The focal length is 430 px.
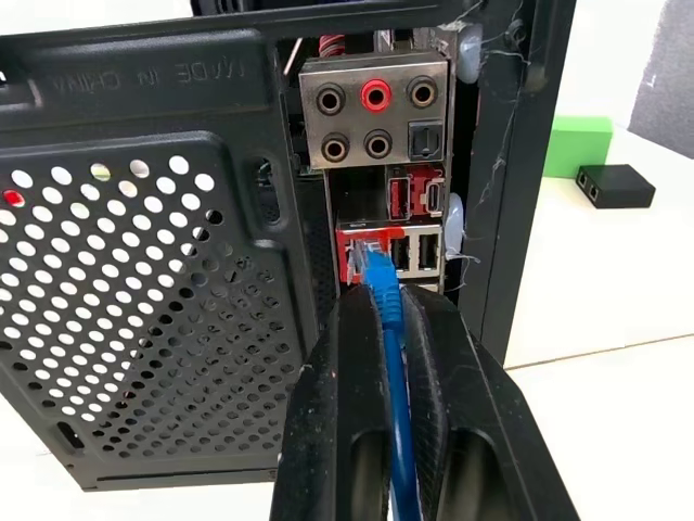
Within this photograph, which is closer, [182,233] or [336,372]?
[336,372]

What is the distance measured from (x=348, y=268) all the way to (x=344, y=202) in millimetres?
22

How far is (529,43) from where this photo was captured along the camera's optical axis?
0.098 meters

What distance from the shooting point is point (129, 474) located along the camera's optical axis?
197 mm

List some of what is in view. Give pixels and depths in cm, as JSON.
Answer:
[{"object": "port", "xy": [358, 258], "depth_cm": 13.6}]

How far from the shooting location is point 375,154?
116mm

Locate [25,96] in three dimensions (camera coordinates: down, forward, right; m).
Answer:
(-0.039, 0.100, -0.074)

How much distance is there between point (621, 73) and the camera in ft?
1.771

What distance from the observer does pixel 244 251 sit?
13.2cm

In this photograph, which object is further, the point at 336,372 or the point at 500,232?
the point at 500,232

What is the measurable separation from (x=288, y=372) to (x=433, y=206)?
0.083 m

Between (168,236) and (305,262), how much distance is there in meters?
0.041

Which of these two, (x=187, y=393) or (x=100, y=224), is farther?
(x=187, y=393)

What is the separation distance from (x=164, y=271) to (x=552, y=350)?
21.9 cm

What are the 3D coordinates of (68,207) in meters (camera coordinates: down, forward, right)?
(-0.015, 0.118, -0.076)

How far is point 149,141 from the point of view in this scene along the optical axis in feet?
0.355

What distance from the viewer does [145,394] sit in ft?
0.547

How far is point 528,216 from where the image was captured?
12.8 cm
